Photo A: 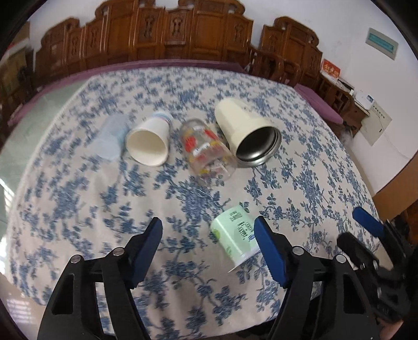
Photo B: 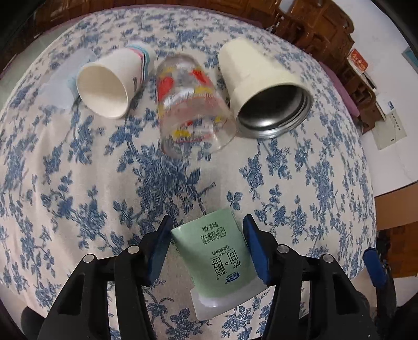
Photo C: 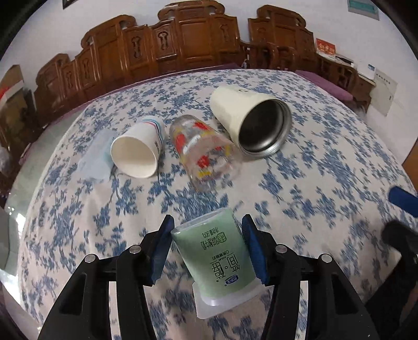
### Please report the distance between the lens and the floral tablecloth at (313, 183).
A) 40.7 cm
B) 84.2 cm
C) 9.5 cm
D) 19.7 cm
D

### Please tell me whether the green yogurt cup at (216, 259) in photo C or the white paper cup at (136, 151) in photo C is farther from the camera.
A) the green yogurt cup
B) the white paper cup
B

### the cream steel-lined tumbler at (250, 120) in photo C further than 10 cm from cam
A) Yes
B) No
A

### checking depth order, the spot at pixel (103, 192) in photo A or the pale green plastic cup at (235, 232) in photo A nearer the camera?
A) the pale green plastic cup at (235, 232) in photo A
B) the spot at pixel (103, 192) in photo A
A

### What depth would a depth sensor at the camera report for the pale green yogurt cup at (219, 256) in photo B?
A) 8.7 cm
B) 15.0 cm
A

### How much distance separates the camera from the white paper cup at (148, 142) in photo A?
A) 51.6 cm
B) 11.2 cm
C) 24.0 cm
C

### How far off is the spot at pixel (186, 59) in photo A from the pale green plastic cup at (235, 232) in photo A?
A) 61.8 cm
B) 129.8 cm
B

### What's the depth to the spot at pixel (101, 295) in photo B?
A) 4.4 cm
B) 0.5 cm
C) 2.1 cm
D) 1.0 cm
A

